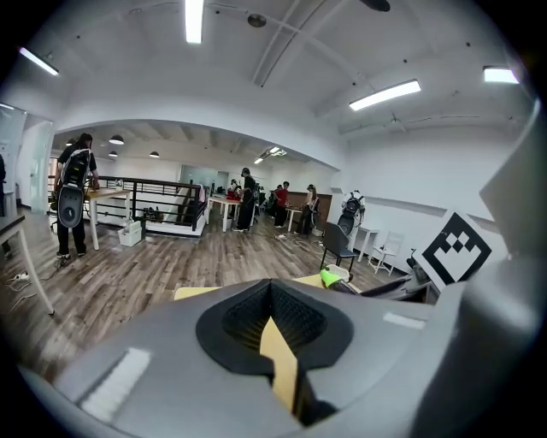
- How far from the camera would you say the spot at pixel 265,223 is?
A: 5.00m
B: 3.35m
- A: 5.00m
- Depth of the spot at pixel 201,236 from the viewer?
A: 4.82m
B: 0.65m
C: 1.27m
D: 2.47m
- D: 2.47m
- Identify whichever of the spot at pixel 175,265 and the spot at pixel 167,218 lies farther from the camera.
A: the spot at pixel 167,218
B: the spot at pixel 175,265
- A: the spot at pixel 167,218
